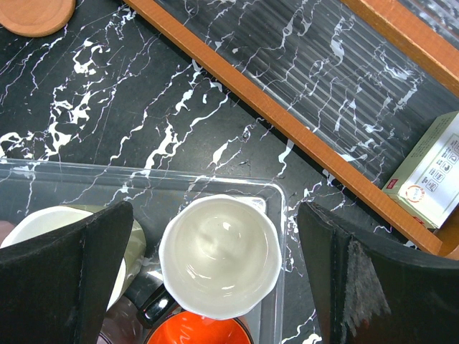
Query: Need the farther of the white cup at pixel (242,251) and the small box at pixel (423,185) from the camera.
Result: The small box
Query: I need the width of the white cup at pixel (242,251). I need it in centimetres. A rough figure will do.
Result: Around 8 centimeters
